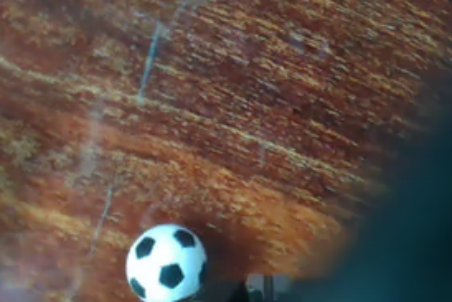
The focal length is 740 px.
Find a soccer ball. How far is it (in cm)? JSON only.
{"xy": [167, 253], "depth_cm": 31.8}
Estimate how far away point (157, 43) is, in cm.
33.3
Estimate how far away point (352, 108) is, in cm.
34.0
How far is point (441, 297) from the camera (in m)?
0.357
